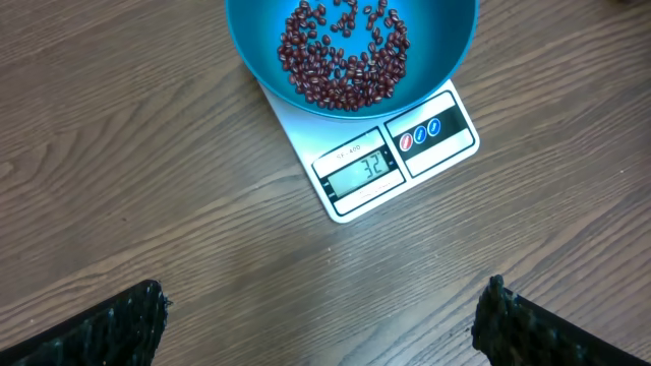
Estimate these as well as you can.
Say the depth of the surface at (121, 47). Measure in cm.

31.9 cm

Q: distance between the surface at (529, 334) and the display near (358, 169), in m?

0.221 m

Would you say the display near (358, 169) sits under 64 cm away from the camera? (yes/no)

yes

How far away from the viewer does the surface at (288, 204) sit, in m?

0.305 m

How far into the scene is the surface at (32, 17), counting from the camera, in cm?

32.1 cm

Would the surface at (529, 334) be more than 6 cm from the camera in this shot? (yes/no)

yes

